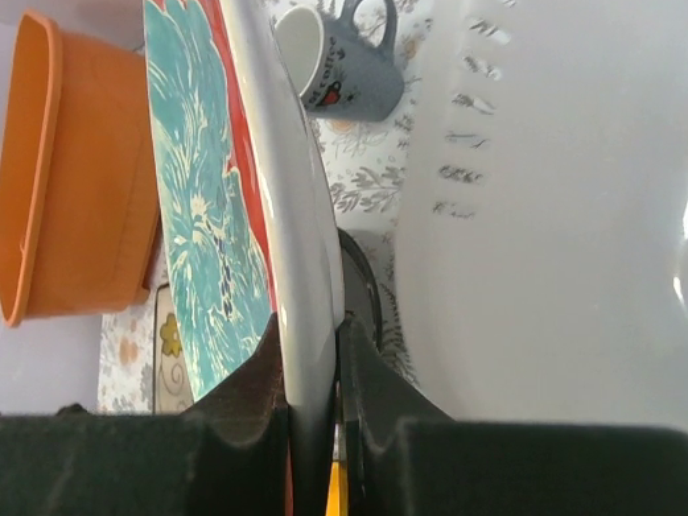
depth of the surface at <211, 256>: 23.3 cm
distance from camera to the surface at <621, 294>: 25.0 cm
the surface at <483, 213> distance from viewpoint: 17.9 cm
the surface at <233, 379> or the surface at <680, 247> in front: The surface at <233, 379>
